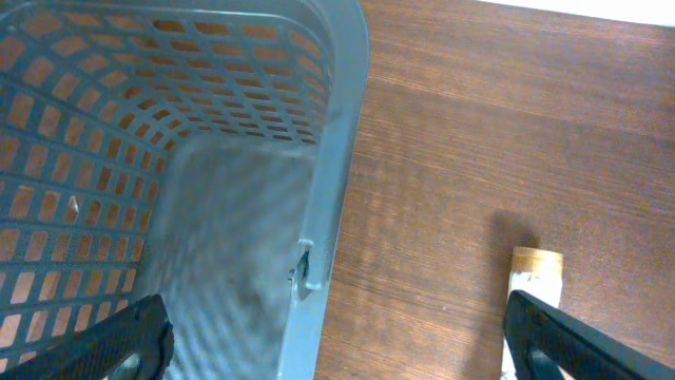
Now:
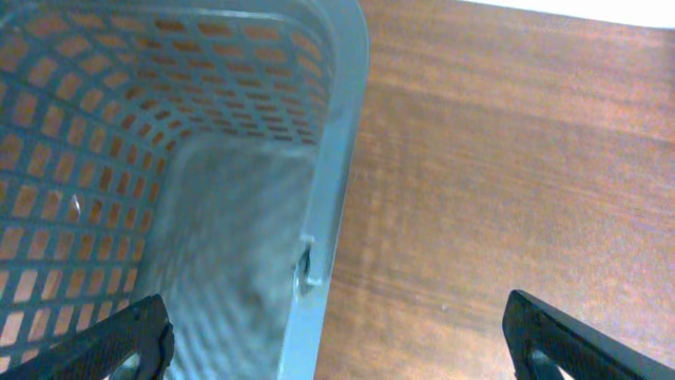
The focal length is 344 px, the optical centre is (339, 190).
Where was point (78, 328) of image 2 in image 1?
[77, 329]
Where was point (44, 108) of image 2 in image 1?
[41, 108]
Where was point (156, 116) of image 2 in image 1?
[154, 116]
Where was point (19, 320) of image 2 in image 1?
[17, 321]
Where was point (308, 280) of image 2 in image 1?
[307, 284]
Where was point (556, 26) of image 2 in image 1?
[557, 25]
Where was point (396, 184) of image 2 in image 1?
[396, 184]
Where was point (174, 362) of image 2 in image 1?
[173, 363]
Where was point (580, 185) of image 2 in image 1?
[581, 185]
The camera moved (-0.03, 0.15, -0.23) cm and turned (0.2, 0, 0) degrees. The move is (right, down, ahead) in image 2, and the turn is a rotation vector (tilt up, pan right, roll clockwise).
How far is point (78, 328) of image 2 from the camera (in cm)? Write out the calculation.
Same point in image 1: (77, 329)
Lens distortion: small
Corrected for the turn = (77, 329) rotated by (-0.2, 0, 0) degrees = (77, 330)
Disparity in y = 330 - 328 = 2 px, too small to triangulate
Estimated depth ≈ 34.2 cm
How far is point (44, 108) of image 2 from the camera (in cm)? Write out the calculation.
Same point in image 1: (41, 108)
Lens distortion: small
Corrected for the turn = (41, 108) rotated by (-0.2, 0, 0) degrees = (41, 109)
Disparity in x = 41 - 44 = -3 px, too small to triangulate
Estimated depth ≈ 27.4 cm
